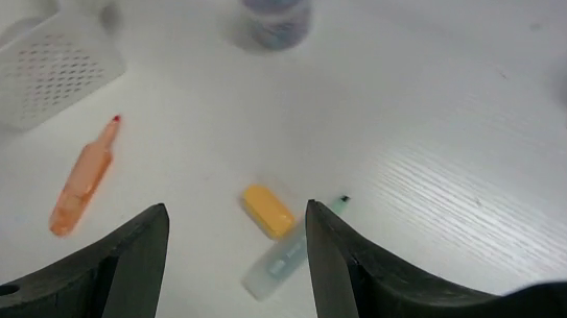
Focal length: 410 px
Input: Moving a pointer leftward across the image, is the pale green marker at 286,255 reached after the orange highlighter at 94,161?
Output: No
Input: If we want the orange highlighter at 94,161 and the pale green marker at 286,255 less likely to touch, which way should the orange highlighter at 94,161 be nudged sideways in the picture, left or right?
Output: Left
